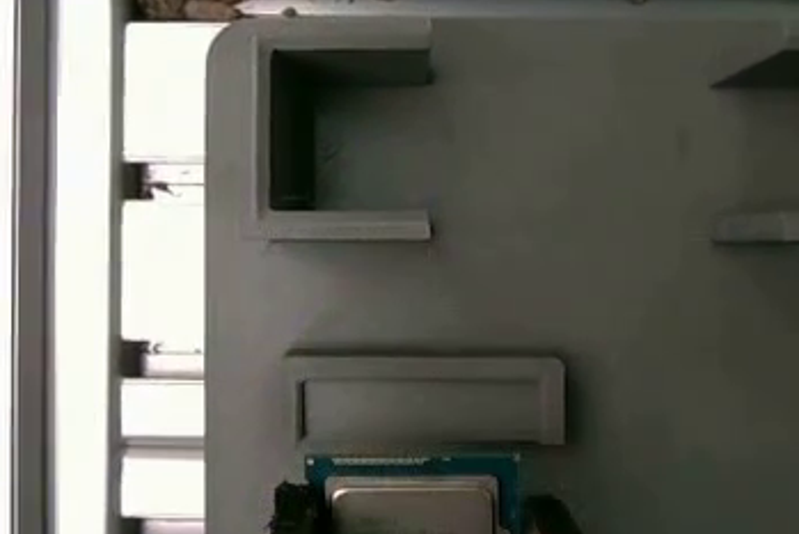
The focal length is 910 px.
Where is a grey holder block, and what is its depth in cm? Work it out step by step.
Pixel: (353, 402)
Edges: (289, 402), (564, 402)
Apparent size = 564 - 289 = 275 px
True size ≈ 5.6 cm
Depth = focal length × true size / apparent size = 910 × 5.6 / 275 = 18.5 cm
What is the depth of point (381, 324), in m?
0.195
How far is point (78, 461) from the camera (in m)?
0.205
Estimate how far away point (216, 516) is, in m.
0.198
